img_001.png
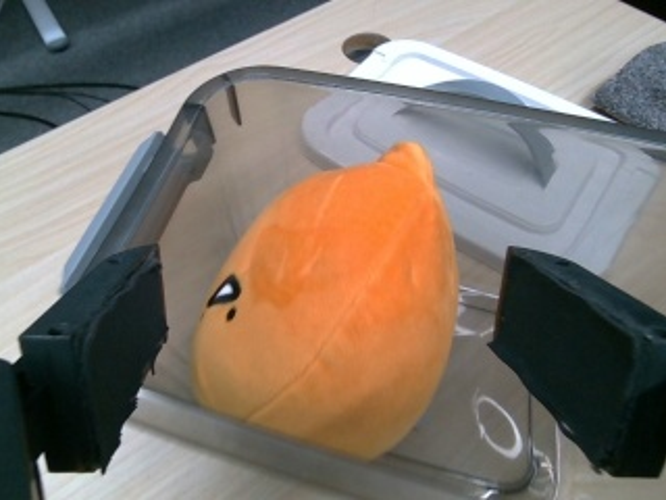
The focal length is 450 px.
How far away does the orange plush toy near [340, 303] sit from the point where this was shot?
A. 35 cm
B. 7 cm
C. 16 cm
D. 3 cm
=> C
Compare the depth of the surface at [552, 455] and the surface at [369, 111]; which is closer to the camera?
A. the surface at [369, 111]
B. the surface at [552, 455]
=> A
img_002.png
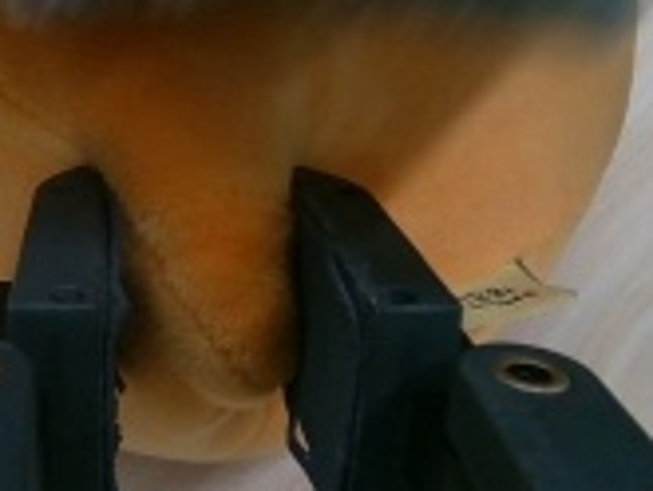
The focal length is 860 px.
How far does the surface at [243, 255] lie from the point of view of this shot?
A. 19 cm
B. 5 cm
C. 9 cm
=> C
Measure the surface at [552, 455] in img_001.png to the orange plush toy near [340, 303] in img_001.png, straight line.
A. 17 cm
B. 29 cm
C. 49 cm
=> A
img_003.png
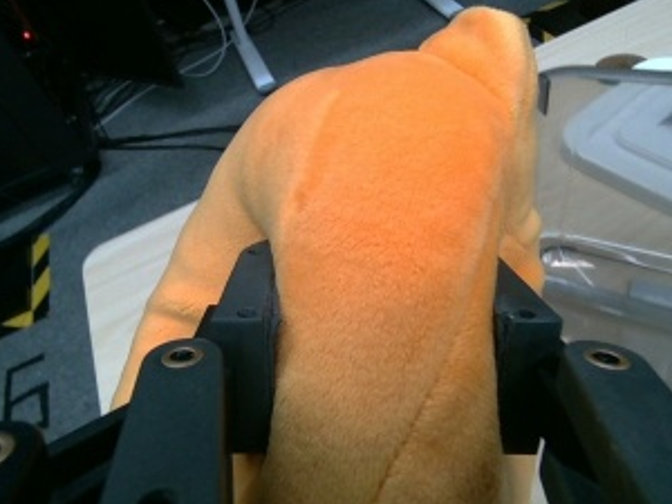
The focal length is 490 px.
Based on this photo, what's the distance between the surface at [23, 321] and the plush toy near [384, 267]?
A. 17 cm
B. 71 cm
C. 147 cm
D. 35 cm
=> C
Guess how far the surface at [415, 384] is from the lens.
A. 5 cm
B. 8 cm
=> B
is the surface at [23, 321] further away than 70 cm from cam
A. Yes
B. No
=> A
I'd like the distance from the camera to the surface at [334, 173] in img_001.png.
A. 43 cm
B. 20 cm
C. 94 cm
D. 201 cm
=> B
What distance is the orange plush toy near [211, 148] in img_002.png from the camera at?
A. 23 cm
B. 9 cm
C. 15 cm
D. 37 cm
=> B
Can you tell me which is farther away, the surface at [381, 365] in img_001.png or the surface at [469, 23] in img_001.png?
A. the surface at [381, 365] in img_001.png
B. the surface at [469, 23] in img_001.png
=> B
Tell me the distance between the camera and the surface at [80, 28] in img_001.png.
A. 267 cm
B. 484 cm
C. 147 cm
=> C
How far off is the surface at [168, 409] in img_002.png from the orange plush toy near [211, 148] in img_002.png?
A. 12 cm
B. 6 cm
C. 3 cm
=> C
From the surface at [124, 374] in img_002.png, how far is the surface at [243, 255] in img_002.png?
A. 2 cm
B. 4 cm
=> A
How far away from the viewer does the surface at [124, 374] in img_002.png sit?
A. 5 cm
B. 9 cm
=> B
